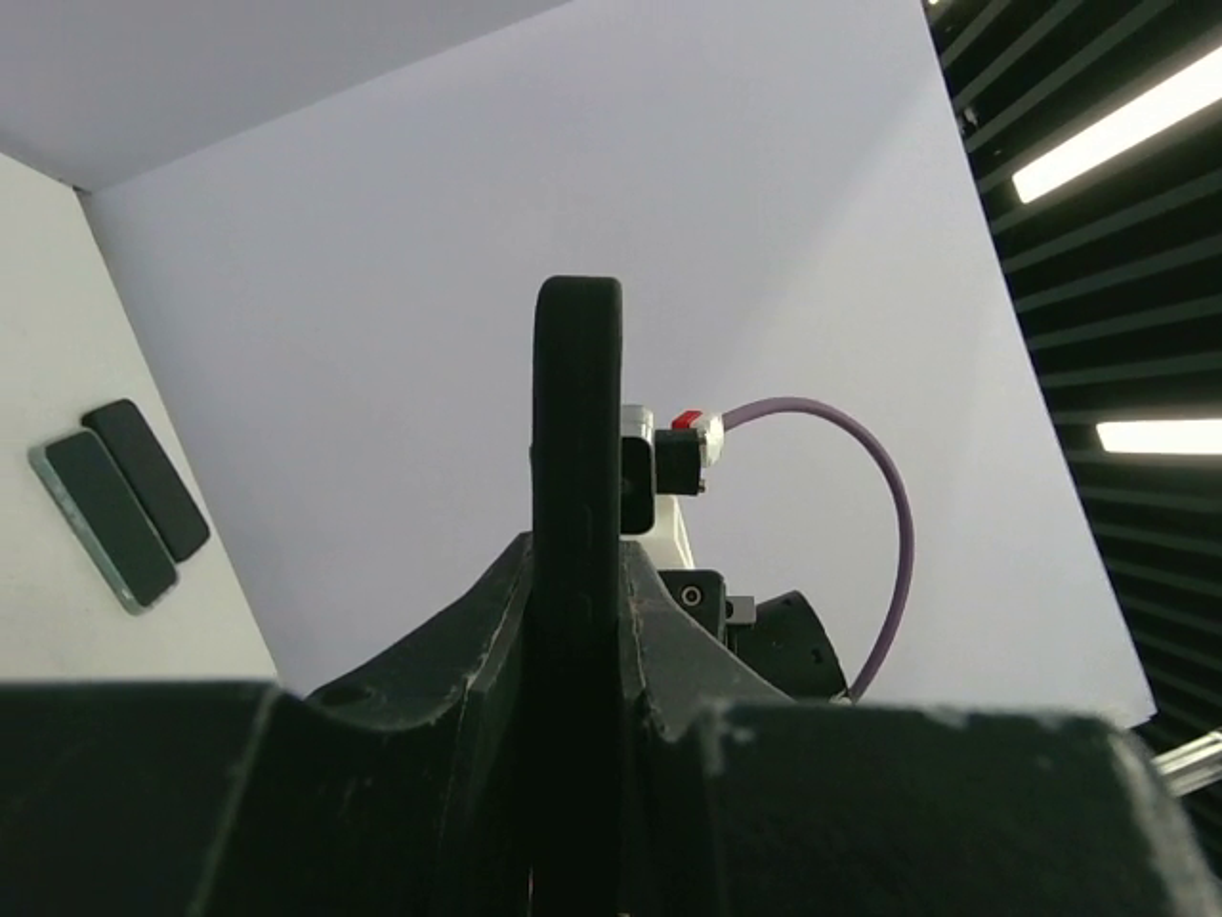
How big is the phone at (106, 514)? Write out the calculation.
Real size ≈ 14.5 cm
Edges: (57, 439), (159, 597)
Apparent size = √((159 - 57)² + (597 - 439)²) = 188 px
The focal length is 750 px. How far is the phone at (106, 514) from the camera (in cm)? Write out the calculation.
Distance = focal length × real size / apparent size = 750 × 14.5 / 188 = 57.8 cm
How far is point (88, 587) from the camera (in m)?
0.553
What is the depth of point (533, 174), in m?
0.833
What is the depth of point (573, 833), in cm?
9.9
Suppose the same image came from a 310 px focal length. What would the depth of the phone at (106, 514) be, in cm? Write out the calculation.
Distance = focal length × real size / apparent size = 310 × 14.5 / 188 = 23.9 cm
